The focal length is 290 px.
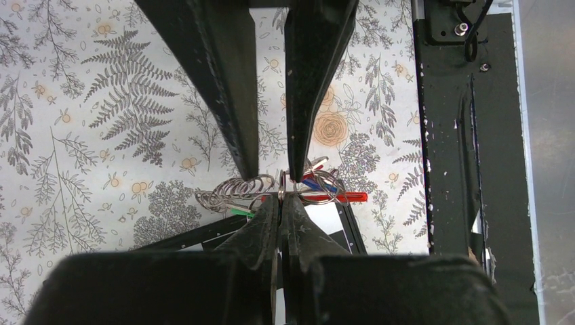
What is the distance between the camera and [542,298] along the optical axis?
1.099 ft

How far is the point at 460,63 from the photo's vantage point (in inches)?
13.61

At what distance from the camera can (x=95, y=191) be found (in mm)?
313

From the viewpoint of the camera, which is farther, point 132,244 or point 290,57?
point 132,244

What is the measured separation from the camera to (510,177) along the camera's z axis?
13.40 inches

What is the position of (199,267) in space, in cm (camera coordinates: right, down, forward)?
(-1.0, 1.1, 3.2)

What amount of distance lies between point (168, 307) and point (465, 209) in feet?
1.245

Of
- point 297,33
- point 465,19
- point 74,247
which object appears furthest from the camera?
point 465,19

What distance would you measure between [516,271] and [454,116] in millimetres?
194

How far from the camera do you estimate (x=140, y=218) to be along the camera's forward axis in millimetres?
315

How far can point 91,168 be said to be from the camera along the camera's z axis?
0.314 metres

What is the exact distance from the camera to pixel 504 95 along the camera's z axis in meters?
0.345

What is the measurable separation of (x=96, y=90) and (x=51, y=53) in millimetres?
63

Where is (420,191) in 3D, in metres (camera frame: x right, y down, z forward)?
(0.152, 0.031, 0.336)

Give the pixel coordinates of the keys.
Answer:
[315,184]

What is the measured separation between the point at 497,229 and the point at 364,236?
0.157 metres

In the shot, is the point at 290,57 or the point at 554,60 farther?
the point at 554,60

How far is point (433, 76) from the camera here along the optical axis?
0.344m
